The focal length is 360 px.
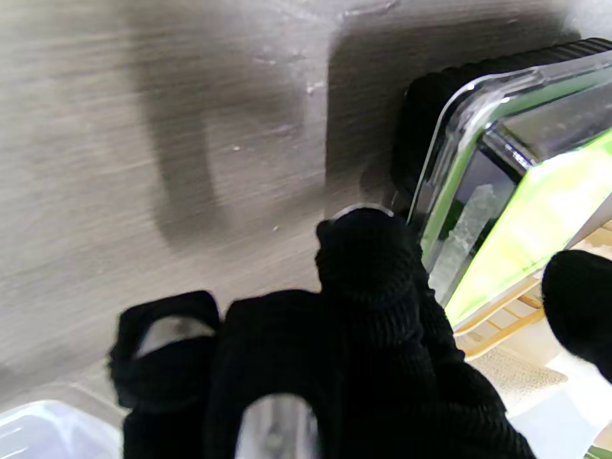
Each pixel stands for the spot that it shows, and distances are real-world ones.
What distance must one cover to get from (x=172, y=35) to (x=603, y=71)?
0.509 ft

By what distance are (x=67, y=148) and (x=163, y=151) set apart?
0.067ft

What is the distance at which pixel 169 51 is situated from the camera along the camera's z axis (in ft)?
0.285

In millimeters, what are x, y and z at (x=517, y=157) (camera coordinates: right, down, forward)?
(65, -22, 103)

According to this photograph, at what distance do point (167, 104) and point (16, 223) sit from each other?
4.7 cm

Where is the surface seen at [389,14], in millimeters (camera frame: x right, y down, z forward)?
(25, -65, 105)

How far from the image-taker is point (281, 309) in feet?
0.190

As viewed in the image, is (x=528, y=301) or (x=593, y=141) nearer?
(x=593, y=141)

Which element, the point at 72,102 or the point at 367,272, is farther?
the point at 72,102

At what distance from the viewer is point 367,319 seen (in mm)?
62

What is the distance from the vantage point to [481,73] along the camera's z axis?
121 mm

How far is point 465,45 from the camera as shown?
0.424ft

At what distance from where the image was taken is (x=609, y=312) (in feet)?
0.195

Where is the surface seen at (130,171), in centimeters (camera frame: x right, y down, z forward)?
(-4.6, -1.5, 10.3)

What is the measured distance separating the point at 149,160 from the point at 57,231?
0.030m

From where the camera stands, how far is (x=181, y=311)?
0.068 m

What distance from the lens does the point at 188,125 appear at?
4.00 inches

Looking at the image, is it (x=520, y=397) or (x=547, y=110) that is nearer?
(x=547, y=110)

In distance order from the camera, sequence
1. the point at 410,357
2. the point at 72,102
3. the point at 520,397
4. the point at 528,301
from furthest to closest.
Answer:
the point at 528,301 → the point at 520,397 → the point at 72,102 → the point at 410,357

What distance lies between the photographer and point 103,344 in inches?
5.75

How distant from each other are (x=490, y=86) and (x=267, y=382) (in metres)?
0.101

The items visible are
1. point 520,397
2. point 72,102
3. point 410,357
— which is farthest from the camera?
point 520,397

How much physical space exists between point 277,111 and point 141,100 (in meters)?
0.036
